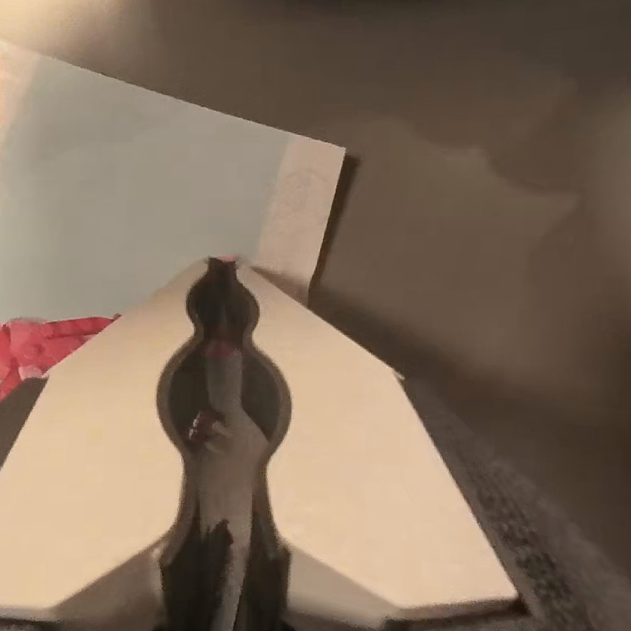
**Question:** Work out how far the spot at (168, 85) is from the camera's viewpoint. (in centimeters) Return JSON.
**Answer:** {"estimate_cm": 16.9}

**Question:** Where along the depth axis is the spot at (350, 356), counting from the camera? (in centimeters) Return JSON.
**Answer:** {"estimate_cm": 10.4}

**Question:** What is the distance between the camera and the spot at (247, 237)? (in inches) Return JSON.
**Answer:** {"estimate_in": 6.4}

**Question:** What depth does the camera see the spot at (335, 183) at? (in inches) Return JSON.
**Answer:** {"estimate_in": 6.9}

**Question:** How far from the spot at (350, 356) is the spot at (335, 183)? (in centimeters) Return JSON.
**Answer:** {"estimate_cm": 8.5}

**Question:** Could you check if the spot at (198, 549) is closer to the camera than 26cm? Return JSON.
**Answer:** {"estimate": true}

